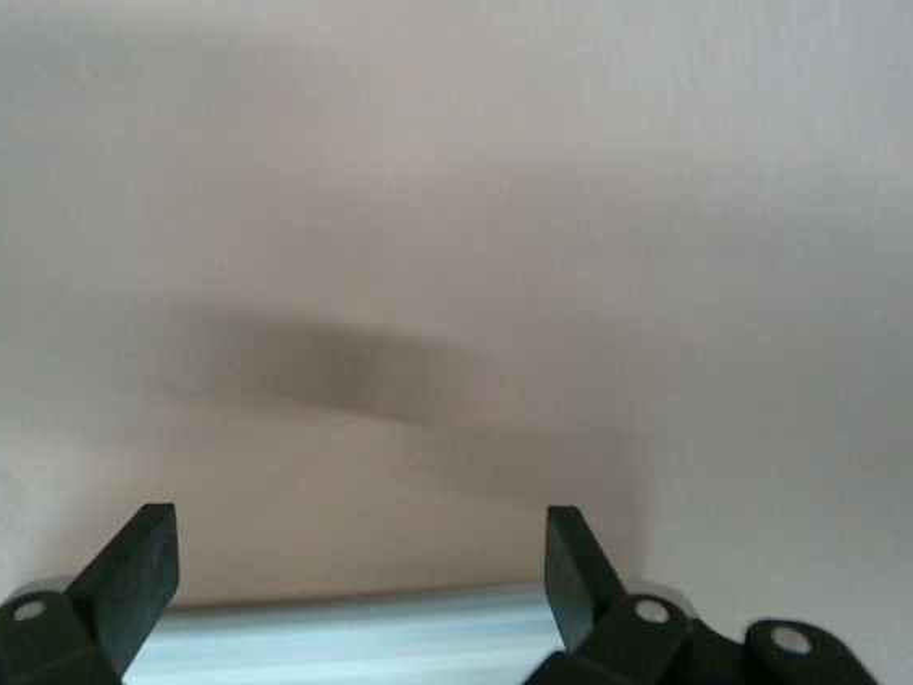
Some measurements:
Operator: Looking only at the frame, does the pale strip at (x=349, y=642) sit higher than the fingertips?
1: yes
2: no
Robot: 2: no
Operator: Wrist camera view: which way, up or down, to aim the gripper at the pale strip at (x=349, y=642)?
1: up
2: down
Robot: 2: down
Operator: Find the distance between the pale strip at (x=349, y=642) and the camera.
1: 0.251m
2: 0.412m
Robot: 1: 0.251m
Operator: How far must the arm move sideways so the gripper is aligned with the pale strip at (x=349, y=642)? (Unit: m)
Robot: left: 0.010m
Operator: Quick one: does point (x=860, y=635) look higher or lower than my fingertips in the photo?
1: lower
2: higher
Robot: 1: lower
